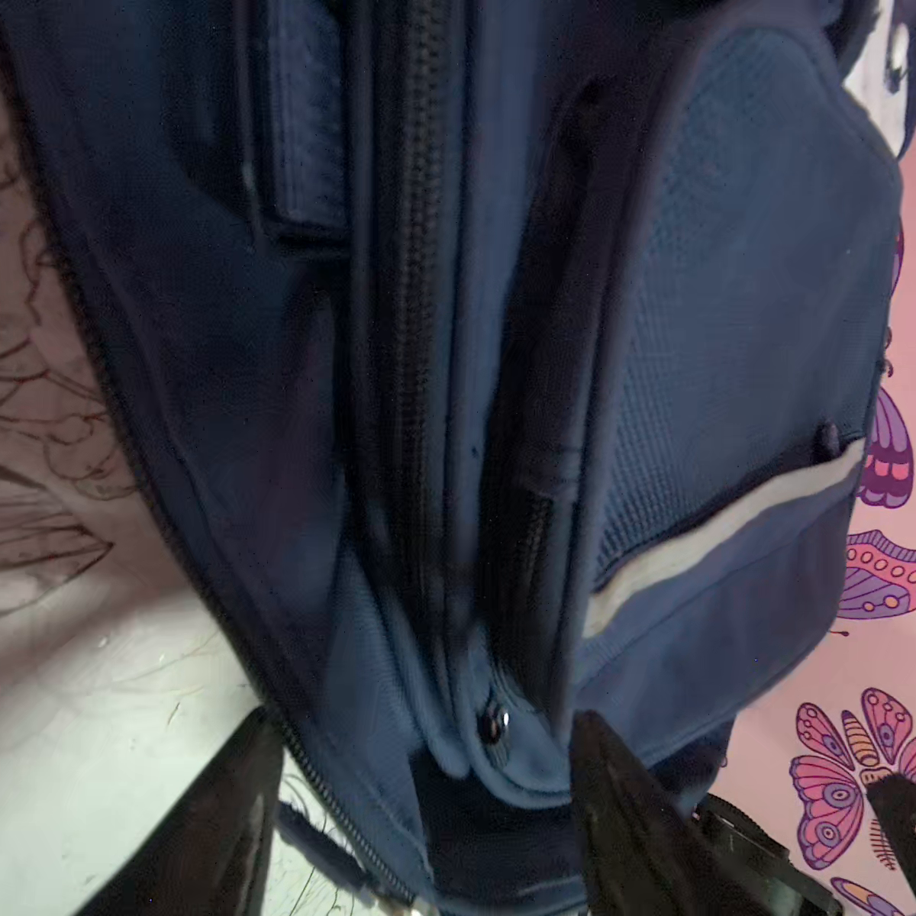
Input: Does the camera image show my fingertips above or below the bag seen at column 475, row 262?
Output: Below.
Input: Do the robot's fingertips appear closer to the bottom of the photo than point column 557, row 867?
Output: No.
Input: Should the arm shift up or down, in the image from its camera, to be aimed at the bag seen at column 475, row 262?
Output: Up.
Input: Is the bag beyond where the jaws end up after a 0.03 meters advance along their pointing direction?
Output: No.
